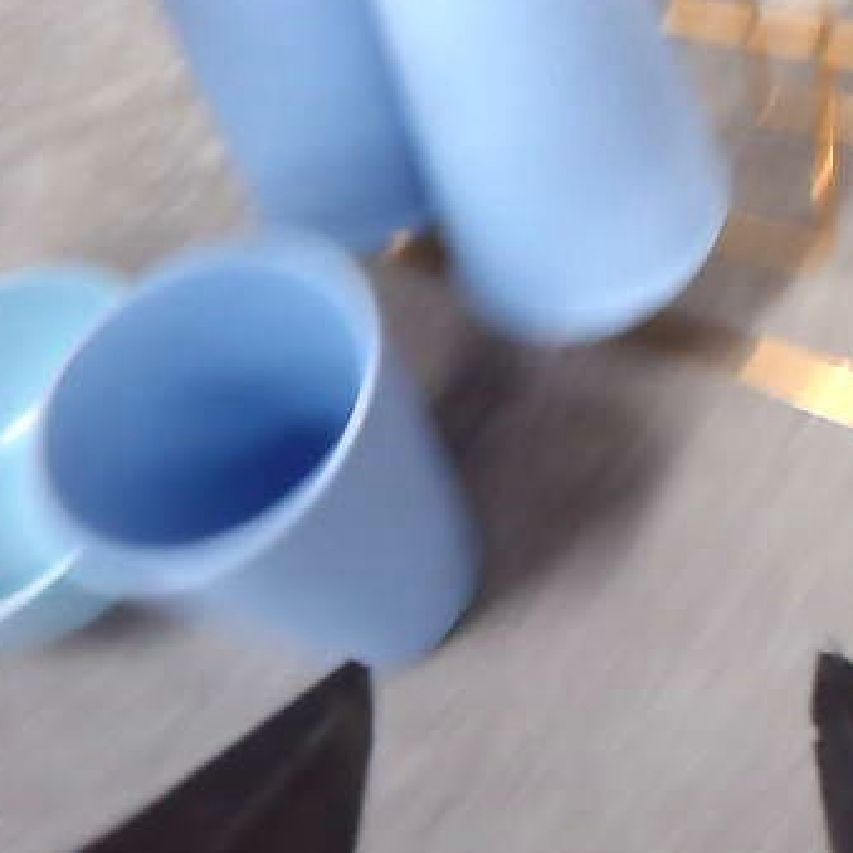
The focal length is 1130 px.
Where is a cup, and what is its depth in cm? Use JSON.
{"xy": [245, 464], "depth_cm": 31.8}
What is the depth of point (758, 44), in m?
0.403
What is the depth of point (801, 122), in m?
0.385
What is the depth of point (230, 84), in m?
0.305
